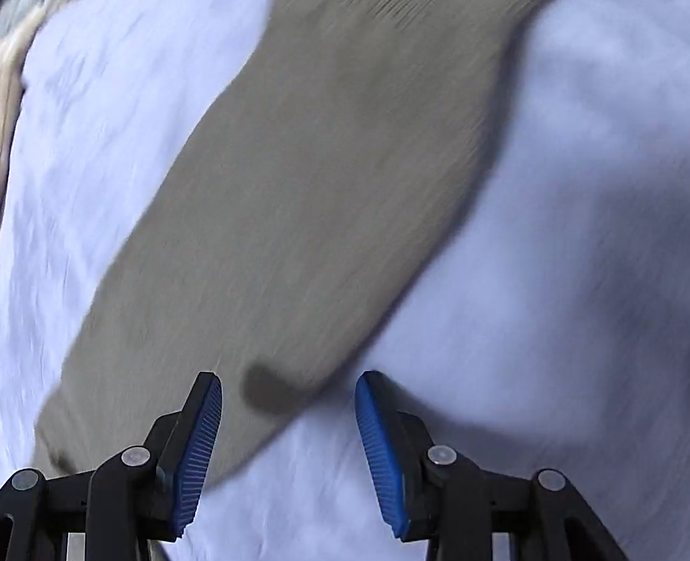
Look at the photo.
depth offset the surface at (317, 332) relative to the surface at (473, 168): 25 millimetres
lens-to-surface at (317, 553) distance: 133 millimetres
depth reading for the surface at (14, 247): 319 millimetres
